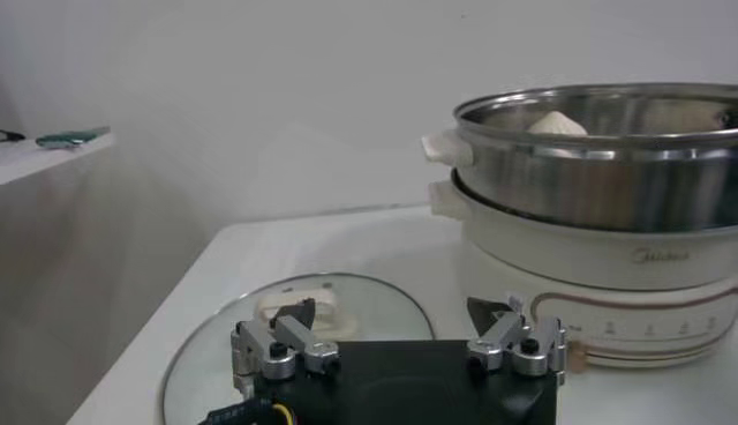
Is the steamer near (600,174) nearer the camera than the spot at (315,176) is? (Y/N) Y
